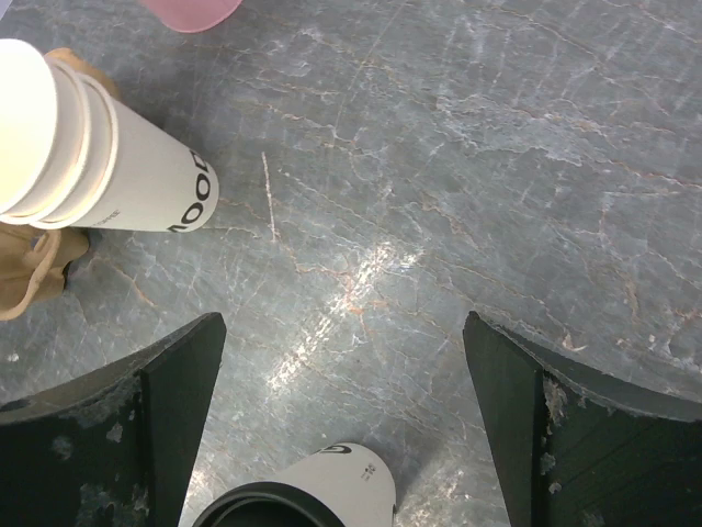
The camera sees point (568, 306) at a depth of 25 cm.
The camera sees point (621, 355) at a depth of 24 cm.
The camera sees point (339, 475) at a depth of 22 cm.
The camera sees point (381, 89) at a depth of 30 cm.
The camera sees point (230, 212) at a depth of 33 cm.
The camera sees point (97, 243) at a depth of 37 cm.
